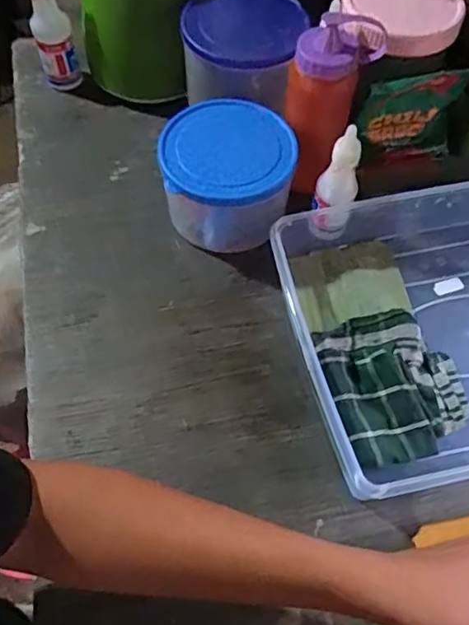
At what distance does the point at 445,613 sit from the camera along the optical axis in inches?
13.72

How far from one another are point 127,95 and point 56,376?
1.288ft

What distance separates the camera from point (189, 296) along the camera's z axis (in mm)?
605

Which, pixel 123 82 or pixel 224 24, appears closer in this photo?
pixel 224 24

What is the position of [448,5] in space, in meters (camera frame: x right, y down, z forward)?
(0.222, -0.319, 0.591)

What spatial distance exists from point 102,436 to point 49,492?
17.5 centimetres

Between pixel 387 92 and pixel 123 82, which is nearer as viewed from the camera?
pixel 387 92

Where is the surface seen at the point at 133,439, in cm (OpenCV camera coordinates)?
(-9.3, 11.6, 52.7)

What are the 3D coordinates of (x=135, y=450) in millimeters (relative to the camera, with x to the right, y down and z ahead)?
(-89, 124, 521)

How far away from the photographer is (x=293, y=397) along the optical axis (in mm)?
549

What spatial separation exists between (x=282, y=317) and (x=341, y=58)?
0.829 ft

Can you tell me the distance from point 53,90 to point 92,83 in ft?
0.17

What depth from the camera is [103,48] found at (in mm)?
706

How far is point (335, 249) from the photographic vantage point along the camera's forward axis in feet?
2.08

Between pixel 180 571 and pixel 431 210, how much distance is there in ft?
1.55

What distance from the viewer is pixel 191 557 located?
350mm

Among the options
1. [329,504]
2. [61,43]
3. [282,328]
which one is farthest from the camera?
[61,43]

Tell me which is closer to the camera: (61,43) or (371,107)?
(371,107)

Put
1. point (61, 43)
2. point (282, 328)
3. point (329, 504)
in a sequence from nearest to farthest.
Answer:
point (329, 504) → point (282, 328) → point (61, 43)

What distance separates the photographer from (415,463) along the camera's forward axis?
0.50 m

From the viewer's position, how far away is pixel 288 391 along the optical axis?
21.78 inches

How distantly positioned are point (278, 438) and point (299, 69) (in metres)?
0.35

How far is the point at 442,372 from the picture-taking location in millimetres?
534
